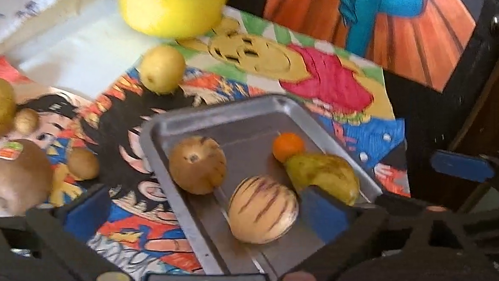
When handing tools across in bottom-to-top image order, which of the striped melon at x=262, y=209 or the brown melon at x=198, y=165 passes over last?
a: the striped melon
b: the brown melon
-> b
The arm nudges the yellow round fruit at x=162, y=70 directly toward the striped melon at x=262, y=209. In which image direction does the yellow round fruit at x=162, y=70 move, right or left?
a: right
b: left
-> a
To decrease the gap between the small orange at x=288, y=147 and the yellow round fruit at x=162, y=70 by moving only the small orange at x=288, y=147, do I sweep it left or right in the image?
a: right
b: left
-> b
